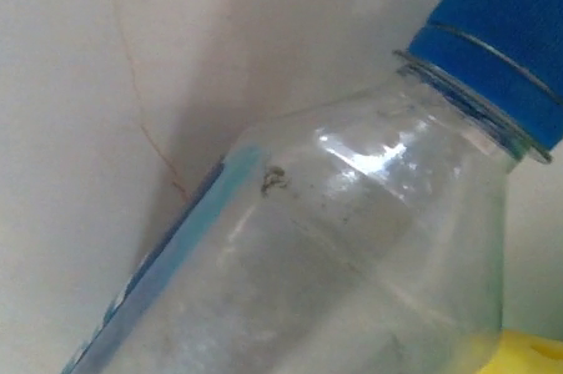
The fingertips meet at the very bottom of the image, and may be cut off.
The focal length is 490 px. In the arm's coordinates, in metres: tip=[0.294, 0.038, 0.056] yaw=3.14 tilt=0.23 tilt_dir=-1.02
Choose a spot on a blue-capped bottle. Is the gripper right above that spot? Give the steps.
Blue-capped bottle: at (318, 298)
Going straight down, the gripper lands at: (218, 356)
Gap right in the picture ≈ 0.018 m
Gap up in the picture ≈ 0.017 m
Picture right, in the arm's axes = (cos(yaw), sin(yaw)) = (cos(3.14), sin(3.14)) = (-1.000, 0.002)
Picture up, in the arm's axes = (-sin(yaw), cos(yaw)) = (-0.002, -1.000)
Move = gap right × picture right + gap up × picture up = 0.018 × (-1.000, 0.002) + 0.017 × (-0.002, -1.000) = (-0.018, -0.017) m
Target = tip + move = (0.294, 0.038) + (-0.018, -0.017) = (0.276, 0.021) m
Distance to move = √((-0.018)² + (-0.017)²) = 0.025 m
Lined up (within 0.02 m)? 0.025 ≥ 0.02, so no
